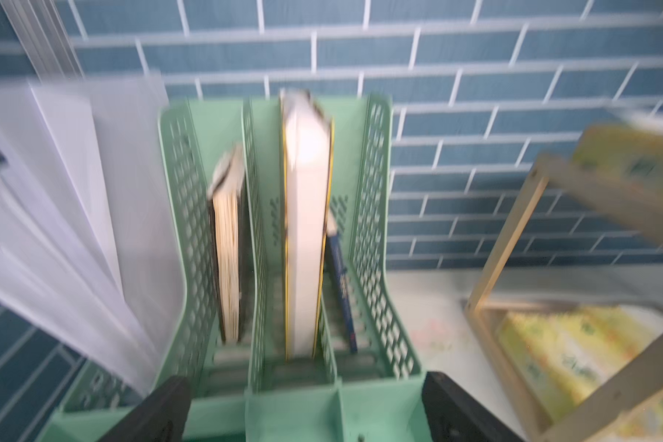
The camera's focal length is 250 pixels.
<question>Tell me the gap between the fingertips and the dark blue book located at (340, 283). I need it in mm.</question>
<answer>169 mm, roughly.</answer>
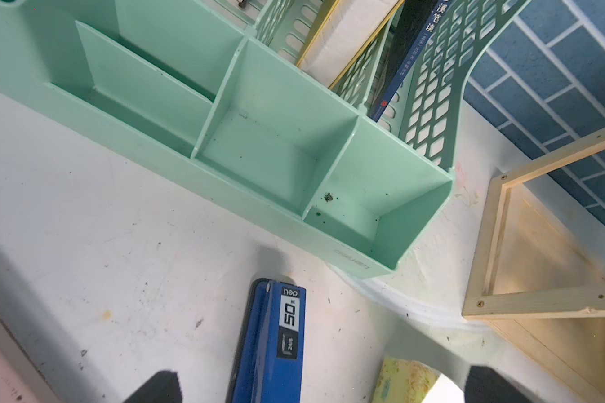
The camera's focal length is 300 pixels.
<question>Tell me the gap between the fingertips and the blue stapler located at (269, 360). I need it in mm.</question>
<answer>88 mm, roughly.</answer>
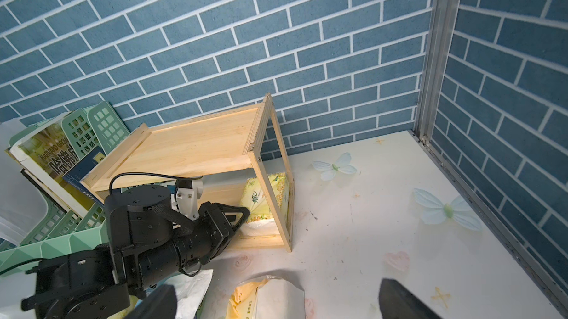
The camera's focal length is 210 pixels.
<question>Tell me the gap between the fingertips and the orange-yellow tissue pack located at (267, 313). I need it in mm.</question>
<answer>256 mm, roughly.</answer>
